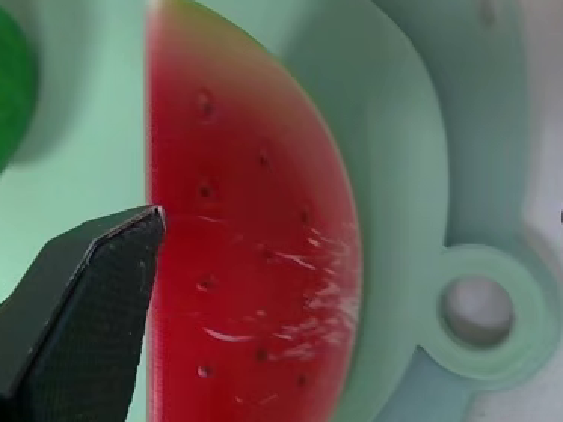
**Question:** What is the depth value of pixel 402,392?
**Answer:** Around 164 mm.

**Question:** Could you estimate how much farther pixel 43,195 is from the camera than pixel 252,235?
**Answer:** Roughly 88 mm farther from the camera.

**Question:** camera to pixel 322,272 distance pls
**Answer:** Close to 136 mm.

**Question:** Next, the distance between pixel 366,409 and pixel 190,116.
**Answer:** About 100 mm apart.

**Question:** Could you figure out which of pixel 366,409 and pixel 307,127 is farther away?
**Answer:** I'd go with pixel 366,409.

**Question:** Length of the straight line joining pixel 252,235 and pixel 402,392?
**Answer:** Somewhere around 72 mm.

